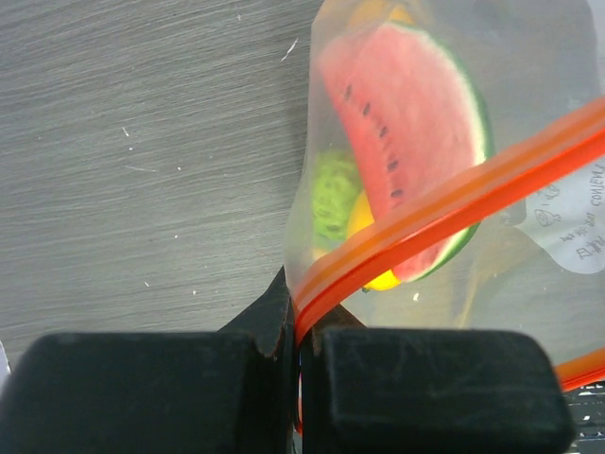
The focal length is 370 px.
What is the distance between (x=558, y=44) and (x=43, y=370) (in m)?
0.401

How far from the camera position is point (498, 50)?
313 millimetres

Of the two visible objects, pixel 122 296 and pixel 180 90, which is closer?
pixel 180 90

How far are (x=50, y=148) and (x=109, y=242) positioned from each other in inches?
4.60

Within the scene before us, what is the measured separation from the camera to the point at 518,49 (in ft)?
1.021

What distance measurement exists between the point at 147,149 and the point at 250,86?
0.125 meters

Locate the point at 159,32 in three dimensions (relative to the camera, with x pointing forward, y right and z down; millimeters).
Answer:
(353, -138, -188)

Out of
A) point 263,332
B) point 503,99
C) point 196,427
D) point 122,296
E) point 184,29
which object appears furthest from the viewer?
point 122,296

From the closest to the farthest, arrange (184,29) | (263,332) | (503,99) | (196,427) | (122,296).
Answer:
(196,427)
(263,332)
(503,99)
(184,29)
(122,296)

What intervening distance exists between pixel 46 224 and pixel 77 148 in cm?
10.0

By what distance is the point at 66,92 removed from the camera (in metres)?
0.379

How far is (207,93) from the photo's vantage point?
0.360 meters

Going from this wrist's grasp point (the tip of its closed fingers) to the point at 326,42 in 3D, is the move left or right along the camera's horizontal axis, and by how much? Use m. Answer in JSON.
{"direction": "right", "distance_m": 0.023}

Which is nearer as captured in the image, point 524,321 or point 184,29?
point 184,29

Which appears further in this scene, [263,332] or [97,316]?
[97,316]

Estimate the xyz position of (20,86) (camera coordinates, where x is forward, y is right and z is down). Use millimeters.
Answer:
(384, -296, -149)

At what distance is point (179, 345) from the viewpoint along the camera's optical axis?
0.112 ft

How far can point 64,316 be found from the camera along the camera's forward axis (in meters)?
0.442

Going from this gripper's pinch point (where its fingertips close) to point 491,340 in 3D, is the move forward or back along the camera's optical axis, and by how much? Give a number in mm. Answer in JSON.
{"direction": "back", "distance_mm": 115}

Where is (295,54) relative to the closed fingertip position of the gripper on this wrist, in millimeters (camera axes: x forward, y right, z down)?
(192, -5, -178)

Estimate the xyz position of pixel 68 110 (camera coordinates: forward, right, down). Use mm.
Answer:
(383, -244, -123)

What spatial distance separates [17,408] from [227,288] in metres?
0.382

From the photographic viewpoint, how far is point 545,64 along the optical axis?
1.022ft

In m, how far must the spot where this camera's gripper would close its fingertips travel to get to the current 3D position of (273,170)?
0.233

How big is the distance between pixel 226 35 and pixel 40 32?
19.4cm

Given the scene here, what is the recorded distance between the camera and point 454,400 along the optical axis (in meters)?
0.031

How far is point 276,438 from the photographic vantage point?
7.1 centimetres
